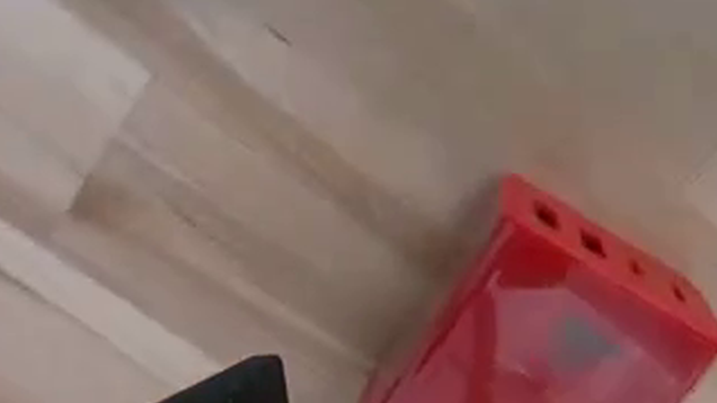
| point (411, 156) range from camera | 142mm |
| the red block located at (535, 397) depth (from camera) | 125mm |
| camera range to point (589, 354) | 121mm |
| depth at point (434, 169) | 142mm |
| point (571, 372) distance to camera | 123mm |
| point (508, 282) depth (from camera) | 119mm |
| point (657, 86) z-depth | 129mm |
